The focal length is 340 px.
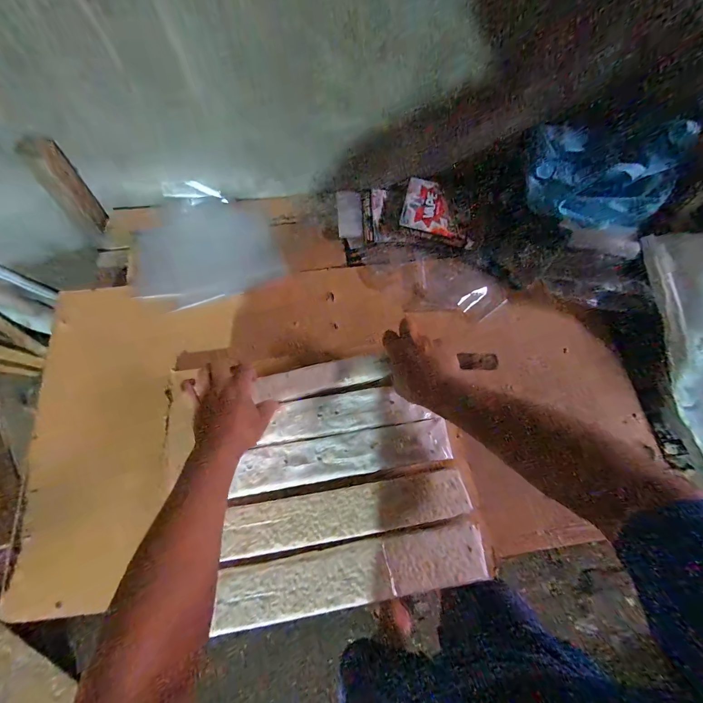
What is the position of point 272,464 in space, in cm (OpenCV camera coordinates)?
(-11.4, 16.4, 48.7)

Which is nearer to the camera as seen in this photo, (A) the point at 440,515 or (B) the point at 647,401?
(A) the point at 440,515

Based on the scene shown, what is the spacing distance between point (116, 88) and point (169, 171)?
0.147 metres

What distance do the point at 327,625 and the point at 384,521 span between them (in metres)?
0.135

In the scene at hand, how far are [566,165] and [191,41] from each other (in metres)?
0.608

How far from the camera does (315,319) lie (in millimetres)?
638

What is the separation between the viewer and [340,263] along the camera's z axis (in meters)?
0.688

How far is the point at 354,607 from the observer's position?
1.375ft

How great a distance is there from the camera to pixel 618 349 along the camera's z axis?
606 millimetres

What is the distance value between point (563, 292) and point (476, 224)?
210 mm

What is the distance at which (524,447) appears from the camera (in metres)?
0.390

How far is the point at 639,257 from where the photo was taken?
58.0 cm

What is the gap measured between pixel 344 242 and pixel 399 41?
317 mm

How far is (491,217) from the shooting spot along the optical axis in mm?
654

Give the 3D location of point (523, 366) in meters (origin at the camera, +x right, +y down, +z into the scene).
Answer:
(0.315, 0.027, 0.616)

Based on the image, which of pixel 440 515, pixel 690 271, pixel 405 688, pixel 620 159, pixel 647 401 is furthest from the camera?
pixel 690 271

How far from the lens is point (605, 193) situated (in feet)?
1.845

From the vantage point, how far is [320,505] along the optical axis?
470 mm

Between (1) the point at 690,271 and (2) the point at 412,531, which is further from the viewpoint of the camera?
(1) the point at 690,271

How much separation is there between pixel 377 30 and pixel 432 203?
292 mm

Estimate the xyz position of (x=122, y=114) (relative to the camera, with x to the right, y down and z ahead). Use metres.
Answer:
(-0.375, -0.388, 0.548)

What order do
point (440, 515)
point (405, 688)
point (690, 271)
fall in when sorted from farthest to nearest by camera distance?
point (690, 271) → point (440, 515) → point (405, 688)
